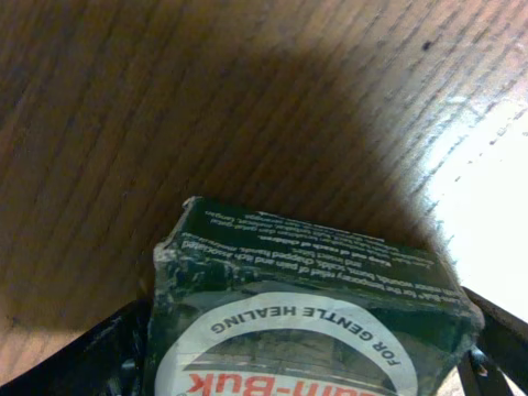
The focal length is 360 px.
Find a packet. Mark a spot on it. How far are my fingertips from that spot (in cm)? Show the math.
Where the fingertips would meet: pixel (290, 327), depth ≈ 9.5 cm
Packet: pixel (308, 309), depth ≈ 6.8 cm
Forward = object depth - fingertip depth = 6.8 - 9.5 = -2.7 cm
Right of the fingertips ≈ 0.3 cm
Down from the fingertips ≈ -1.3 cm
Distance = √(forward² + right² + down²) = √((-2.7)² + 0.3² + (-1.3)²) = 3.0 cm
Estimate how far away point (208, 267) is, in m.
0.066
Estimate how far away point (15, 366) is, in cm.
10.6
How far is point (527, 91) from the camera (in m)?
0.077
